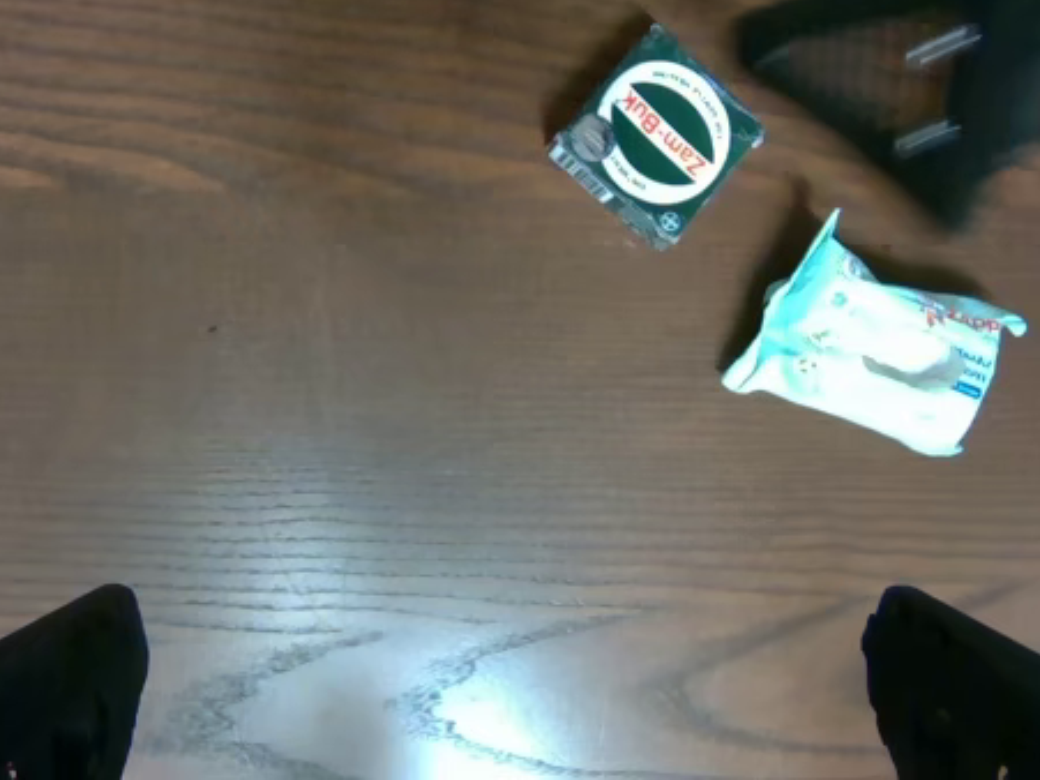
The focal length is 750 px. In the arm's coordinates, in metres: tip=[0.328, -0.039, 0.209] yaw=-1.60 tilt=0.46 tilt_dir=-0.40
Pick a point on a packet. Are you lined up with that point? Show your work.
Packet: at (875, 351)
Where the gripper would land: (402, 433)
Offset right in the image ≈ 0.190 m
Offset up in the image ≈ 0.036 m
Image right, in the arm's axes = (cos(yaw), sin(yaw)) = (cos(-1.60), sin(-1.60)) = (-0.029, -1.000)
Image up, in the arm's axes = (-sin(yaw), cos(yaw)) = (1.000, -0.029)
Move = offset right * image right + offset up * image up = 0.190 * (-0.029, -1.000) + 0.036 * (1.000, -0.029) = (0.030, -0.191) m
Goal = tip + move = (0.328, -0.039) + (0.030, -0.191) = (0.358, -0.230) m
Length of the move = sqrt(0.030^2 + (-0.191)^2) = 0.193 m
Lined up (within 0.02 m)? 0.193 >= 0.02, so no
